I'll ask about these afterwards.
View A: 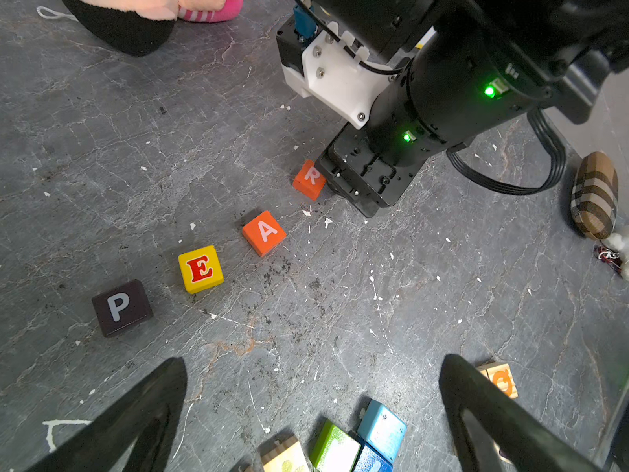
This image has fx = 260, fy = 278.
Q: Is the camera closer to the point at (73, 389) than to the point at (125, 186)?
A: Yes.
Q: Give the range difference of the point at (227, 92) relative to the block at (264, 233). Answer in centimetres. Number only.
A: 5.1
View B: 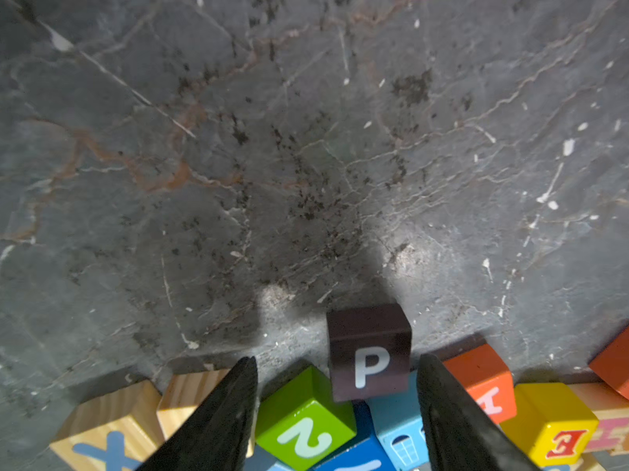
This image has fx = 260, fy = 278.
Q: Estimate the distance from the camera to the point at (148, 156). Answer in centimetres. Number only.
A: 7.9
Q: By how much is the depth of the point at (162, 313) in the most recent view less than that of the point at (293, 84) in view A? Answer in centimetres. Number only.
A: 10.7
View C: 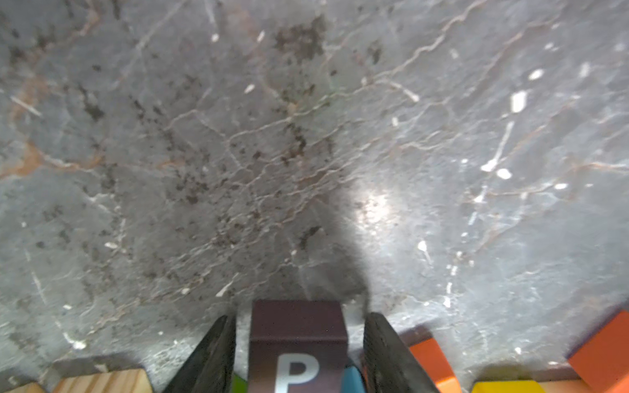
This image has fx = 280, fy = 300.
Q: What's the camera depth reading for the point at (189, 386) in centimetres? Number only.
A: 6.5
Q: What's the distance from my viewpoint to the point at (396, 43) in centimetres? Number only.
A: 6.7
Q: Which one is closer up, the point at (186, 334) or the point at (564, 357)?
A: point at (186, 334)
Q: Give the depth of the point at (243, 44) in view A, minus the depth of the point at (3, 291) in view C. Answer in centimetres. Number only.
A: 23.9
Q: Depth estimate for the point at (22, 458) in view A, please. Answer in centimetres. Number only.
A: 17.2
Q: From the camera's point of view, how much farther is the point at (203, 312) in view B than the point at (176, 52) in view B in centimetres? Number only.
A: 2.9
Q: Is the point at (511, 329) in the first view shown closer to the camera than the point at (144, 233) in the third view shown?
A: No.
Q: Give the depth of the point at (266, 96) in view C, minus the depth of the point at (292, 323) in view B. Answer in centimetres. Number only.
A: -3.6
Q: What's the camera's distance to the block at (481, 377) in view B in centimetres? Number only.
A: 10.3
